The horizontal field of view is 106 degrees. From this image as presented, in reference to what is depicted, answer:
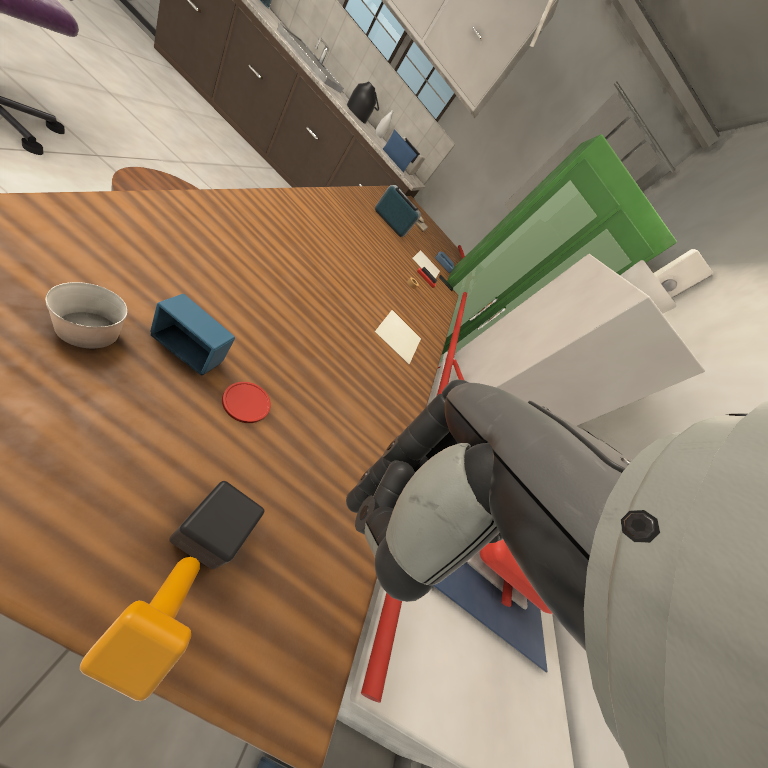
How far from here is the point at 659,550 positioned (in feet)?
0.11

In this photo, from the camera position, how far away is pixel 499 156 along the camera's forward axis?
10.936 ft

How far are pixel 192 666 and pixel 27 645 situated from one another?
795 mm

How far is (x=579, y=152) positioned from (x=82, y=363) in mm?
2476

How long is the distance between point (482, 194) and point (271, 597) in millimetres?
4332

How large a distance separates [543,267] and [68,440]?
242.6cm

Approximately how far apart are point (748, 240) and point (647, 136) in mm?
2225

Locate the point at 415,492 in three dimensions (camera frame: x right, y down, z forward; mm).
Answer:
(9, 29, 79)

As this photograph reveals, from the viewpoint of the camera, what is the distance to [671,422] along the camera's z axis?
1.26 m

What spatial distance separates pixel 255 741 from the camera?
411 millimetres

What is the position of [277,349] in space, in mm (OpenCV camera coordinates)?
(-298, -96, 808)

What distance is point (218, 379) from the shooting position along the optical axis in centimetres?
65.2

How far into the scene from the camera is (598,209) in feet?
5.80

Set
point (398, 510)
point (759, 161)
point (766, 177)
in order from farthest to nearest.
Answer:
point (759, 161)
point (766, 177)
point (398, 510)

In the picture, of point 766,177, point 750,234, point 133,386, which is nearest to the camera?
point 133,386

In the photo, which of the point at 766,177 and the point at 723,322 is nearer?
the point at 723,322

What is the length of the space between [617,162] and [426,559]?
2.43m

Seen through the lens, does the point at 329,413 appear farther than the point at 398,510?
Yes

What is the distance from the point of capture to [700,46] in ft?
7.66

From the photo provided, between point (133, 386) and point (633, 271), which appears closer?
point (133, 386)

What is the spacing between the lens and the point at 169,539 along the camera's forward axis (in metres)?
0.45

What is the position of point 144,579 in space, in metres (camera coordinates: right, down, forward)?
(-0.349, 0.285, 0.421)

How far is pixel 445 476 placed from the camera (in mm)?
74
